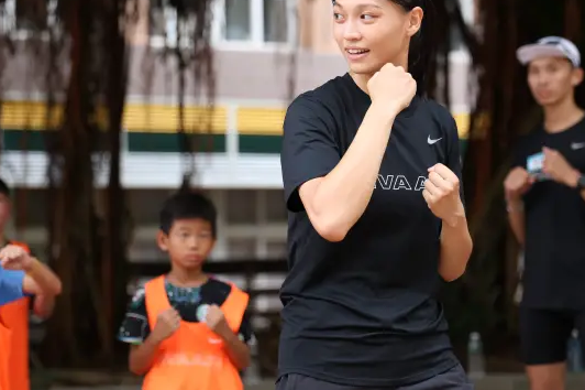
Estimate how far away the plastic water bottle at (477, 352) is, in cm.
1659.4
